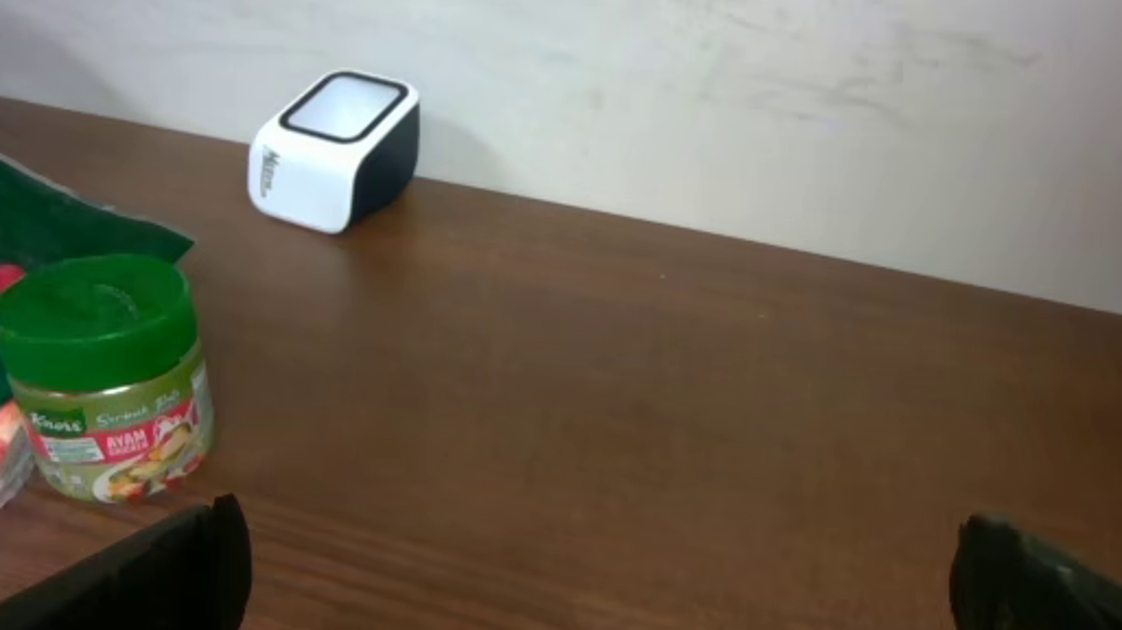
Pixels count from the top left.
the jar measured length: 101 mm.
